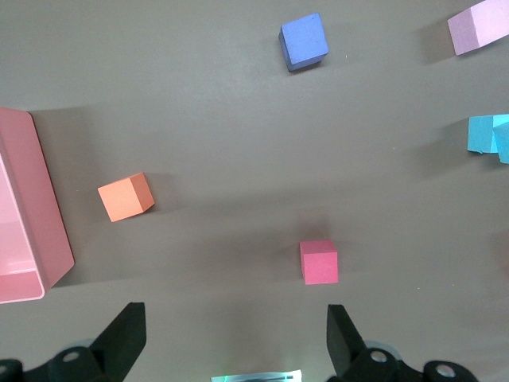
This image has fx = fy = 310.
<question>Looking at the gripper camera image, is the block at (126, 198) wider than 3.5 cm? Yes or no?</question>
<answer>Yes.</answer>
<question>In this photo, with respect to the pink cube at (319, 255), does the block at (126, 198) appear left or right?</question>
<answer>Left.</answer>
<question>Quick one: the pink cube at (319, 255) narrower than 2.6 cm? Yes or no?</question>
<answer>No.</answer>
